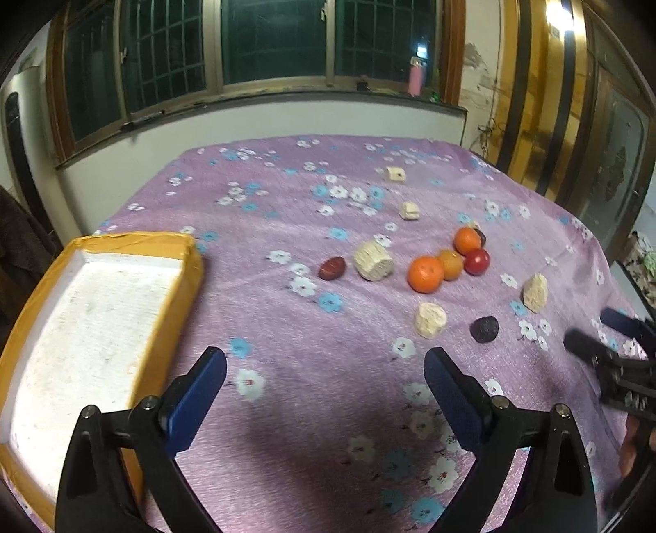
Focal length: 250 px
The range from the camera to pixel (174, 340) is 17 cm.
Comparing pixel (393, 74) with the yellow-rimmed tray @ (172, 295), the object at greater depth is pixel (393, 74).
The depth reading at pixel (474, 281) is 23 cm.
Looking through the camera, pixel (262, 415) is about 14 cm away.
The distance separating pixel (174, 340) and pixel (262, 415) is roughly 9 cm.
